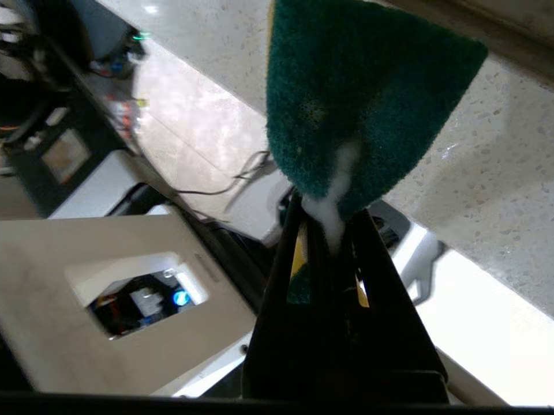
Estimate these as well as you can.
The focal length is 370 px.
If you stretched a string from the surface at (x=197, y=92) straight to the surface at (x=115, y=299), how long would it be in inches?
48.5 inches
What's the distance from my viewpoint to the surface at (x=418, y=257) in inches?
37.0 inches
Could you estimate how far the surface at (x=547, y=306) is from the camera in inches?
7.9 inches
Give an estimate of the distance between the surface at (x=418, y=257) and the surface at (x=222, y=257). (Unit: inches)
25.8 inches
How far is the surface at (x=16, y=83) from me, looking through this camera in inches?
17.4 inches
